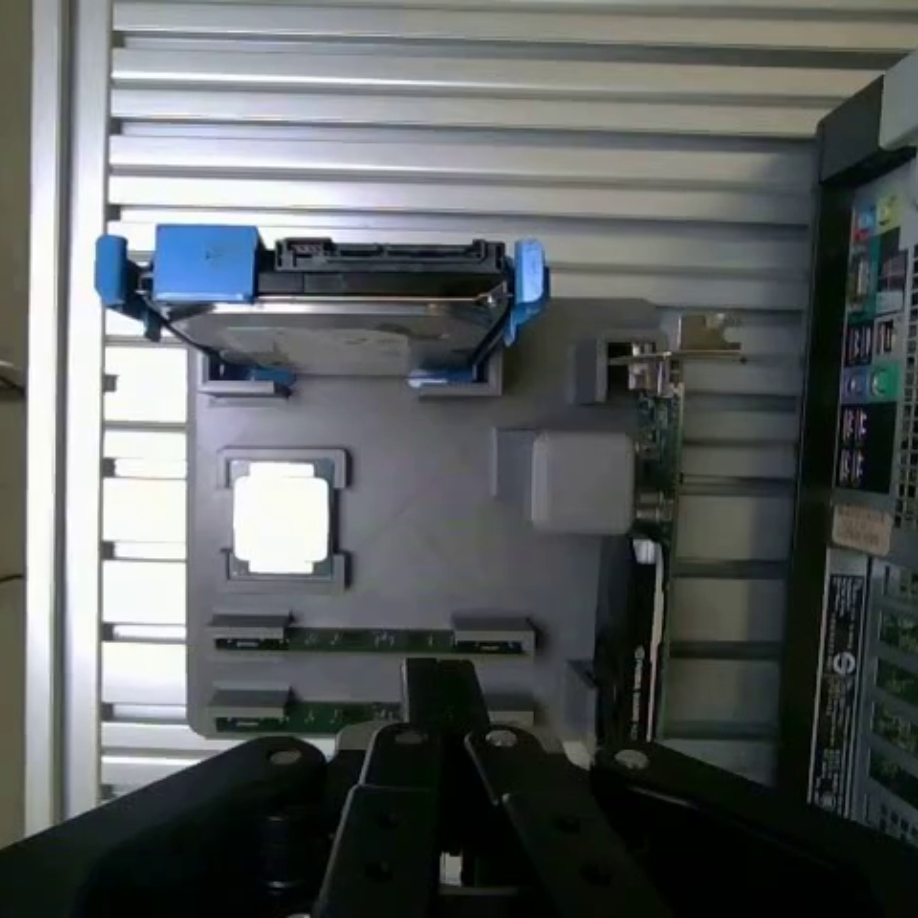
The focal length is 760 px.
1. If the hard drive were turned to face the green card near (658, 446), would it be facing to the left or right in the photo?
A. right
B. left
A. right
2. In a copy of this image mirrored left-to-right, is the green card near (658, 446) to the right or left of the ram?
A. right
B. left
B. left
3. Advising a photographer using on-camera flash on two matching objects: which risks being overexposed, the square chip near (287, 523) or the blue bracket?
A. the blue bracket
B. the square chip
A. the blue bracket
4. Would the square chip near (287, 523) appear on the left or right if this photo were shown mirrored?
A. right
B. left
A. right
